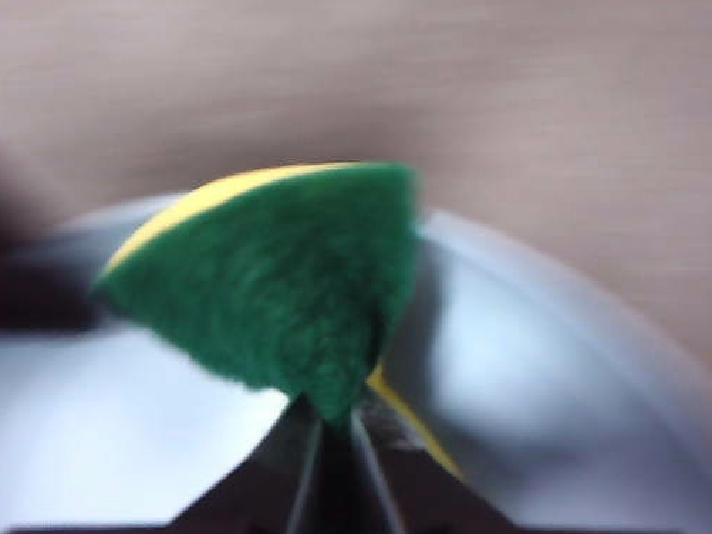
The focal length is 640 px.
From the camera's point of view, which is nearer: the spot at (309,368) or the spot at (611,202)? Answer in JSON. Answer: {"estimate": "spot at (309,368)"}
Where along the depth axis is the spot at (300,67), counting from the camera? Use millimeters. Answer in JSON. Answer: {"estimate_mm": 350}
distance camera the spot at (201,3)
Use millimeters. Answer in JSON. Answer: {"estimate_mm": 382}
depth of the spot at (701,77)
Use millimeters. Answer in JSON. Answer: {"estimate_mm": 319}
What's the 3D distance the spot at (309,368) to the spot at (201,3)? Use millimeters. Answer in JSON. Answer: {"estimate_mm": 319}
